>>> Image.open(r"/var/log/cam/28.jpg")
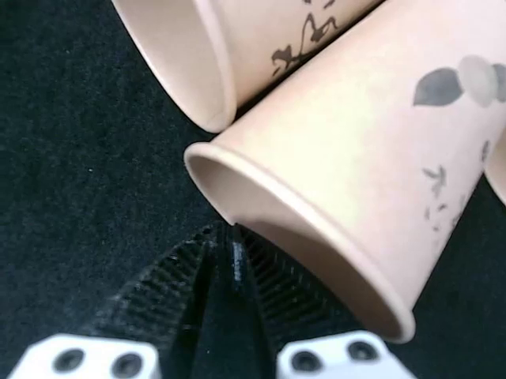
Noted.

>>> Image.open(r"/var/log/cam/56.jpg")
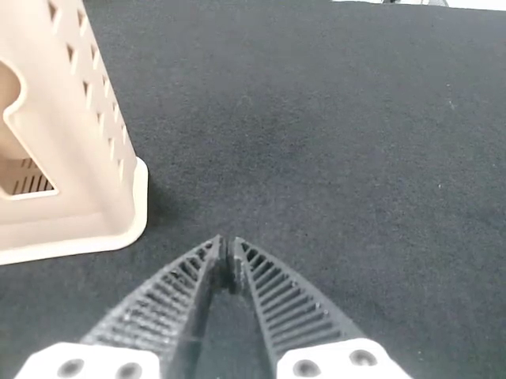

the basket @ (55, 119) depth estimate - 12.5 cm
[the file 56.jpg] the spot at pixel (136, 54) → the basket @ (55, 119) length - 21.9 cm
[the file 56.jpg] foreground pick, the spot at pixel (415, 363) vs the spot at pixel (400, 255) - the spot at pixel (415, 363)
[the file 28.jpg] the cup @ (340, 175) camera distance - 8.2 cm
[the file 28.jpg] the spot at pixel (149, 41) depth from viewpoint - 13.5 cm
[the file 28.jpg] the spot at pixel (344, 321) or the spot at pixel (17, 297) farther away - the spot at pixel (17, 297)
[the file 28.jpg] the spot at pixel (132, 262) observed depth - 13.5 cm
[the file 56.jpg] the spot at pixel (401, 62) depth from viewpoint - 30.7 cm
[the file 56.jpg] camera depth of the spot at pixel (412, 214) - 21.8 cm
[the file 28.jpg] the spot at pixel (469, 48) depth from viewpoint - 10.0 cm
